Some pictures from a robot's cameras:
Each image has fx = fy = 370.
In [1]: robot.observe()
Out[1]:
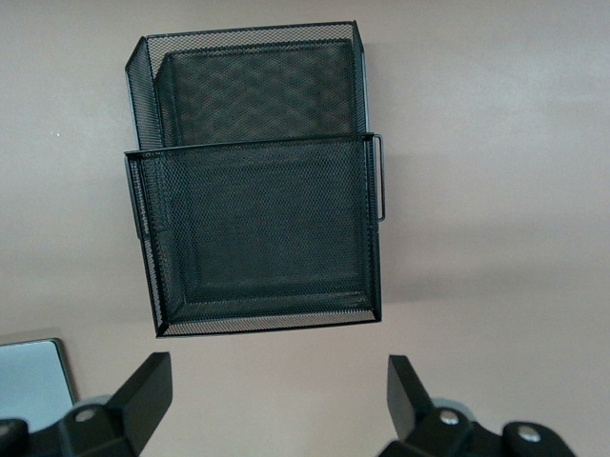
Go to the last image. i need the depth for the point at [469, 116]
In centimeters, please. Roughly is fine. 50 cm.
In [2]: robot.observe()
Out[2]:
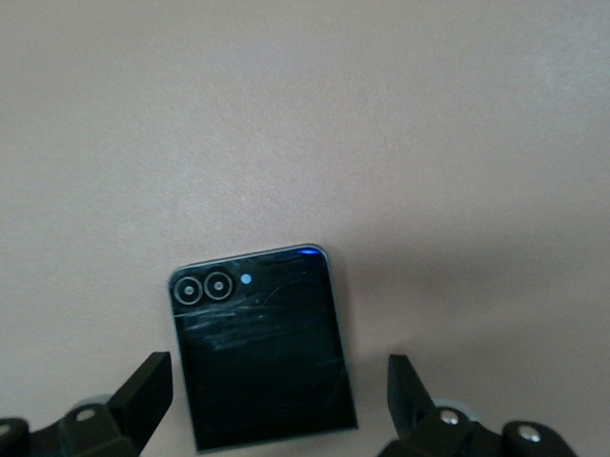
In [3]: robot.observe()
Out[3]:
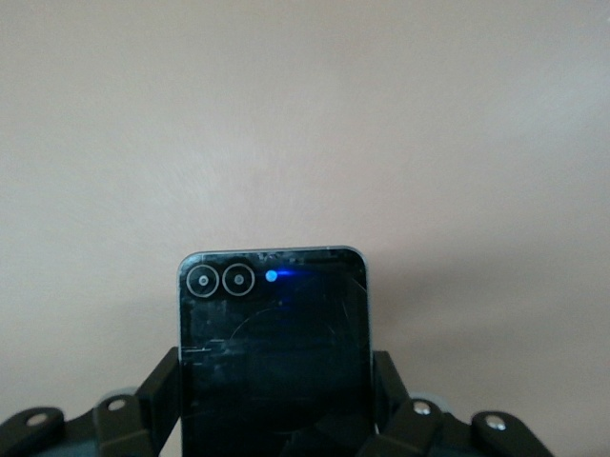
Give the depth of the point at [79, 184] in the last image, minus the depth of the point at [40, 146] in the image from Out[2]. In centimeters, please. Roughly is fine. 6 cm.
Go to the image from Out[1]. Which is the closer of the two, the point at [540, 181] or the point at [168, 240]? The point at [168, 240].
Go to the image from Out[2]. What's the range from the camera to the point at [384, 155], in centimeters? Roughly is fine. 17 cm.
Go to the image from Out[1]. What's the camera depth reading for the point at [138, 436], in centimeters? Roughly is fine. 12 cm.
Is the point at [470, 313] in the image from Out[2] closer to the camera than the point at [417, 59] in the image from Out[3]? Yes.
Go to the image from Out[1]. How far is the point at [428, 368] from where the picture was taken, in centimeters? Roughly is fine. 57 cm.
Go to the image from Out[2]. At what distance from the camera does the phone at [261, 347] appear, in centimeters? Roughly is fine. 16 cm.
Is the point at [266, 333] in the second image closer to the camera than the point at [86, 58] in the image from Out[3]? Yes.
